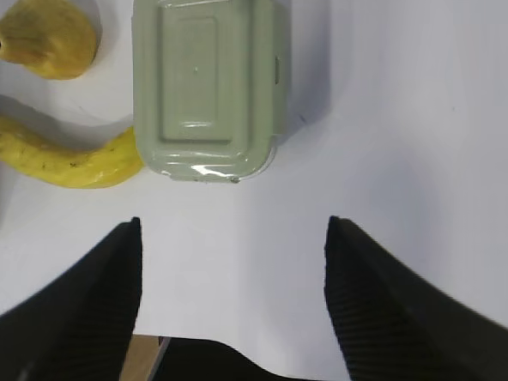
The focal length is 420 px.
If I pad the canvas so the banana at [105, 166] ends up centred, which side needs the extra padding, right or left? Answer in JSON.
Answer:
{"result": "left"}
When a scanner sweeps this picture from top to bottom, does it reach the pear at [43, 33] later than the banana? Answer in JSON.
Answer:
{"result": "no"}
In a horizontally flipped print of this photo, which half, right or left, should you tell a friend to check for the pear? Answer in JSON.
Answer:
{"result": "right"}
